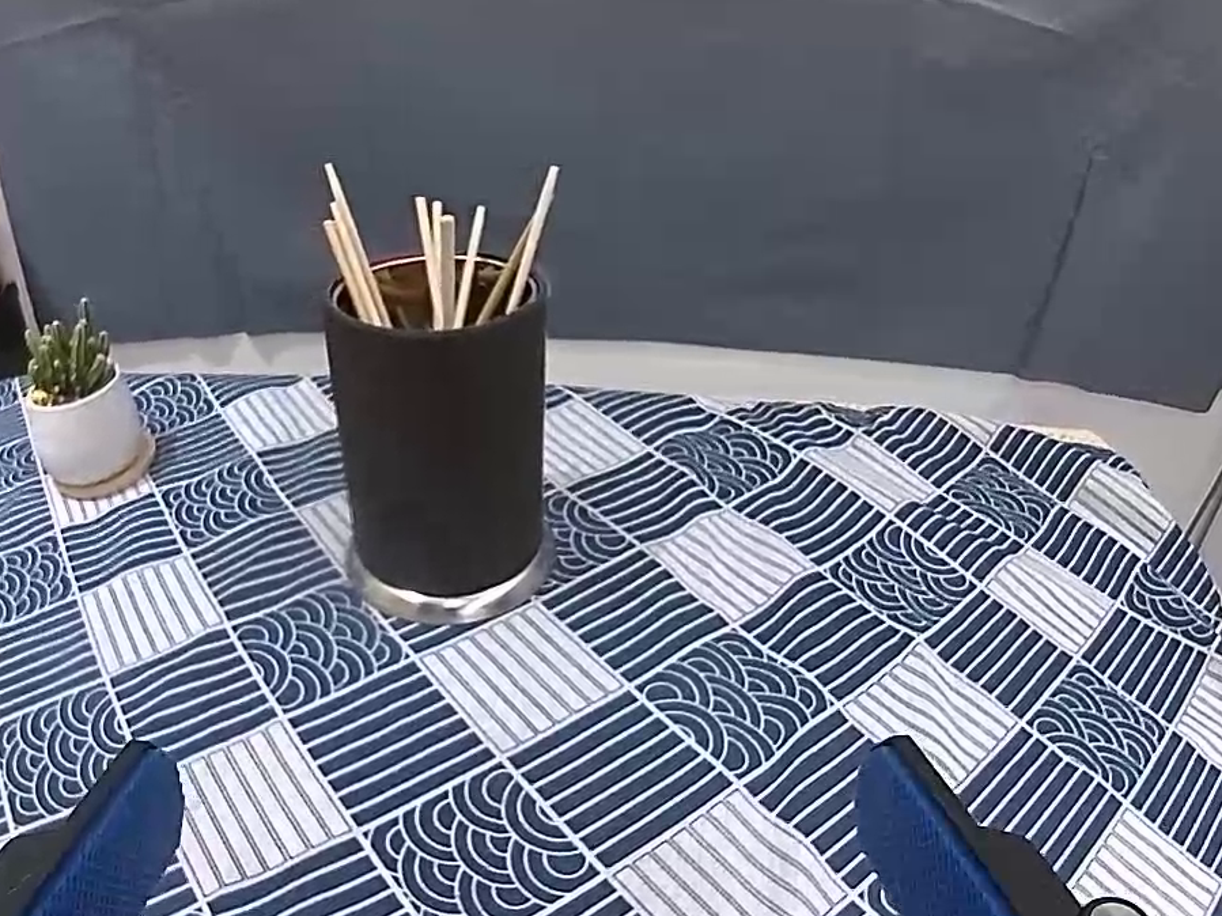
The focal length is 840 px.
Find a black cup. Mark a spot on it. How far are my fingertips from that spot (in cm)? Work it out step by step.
Where the fingertips would meet: pixel (512, 745), depth ≈ 12.9 cm
Black cup: pixel (438, 416), depth ≈ 37.4 cm
Ahead = object depth - fingertip depth = 37.4 - 12.9 = 24.5 cm
Right of the fingertips ≈ -3.1 cm
Down from the fingertips ≈ -8.0 cm
Distance = √(ahead² + right² + down²) = √(24.5² + (-3.1)² + (-8.0)²) = 26.0 cm
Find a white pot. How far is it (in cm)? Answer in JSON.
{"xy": [90, 447], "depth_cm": 51.6}
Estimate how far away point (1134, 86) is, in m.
0.463
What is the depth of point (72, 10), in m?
0.540
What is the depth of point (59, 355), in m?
0.498
